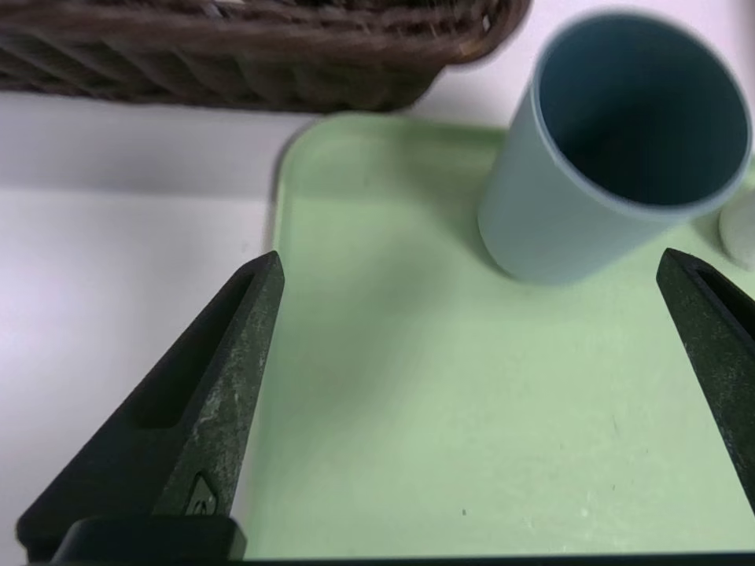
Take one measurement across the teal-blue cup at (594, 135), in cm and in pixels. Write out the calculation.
Real size ≈ 6.9 cm
Edge pixels: (546, 45), (650, 240)
Apparent size = √((650 - 546)² + (240 - 45)²) = 221 px
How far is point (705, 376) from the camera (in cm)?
10.5
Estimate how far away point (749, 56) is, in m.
0.305
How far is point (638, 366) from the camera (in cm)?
24.2
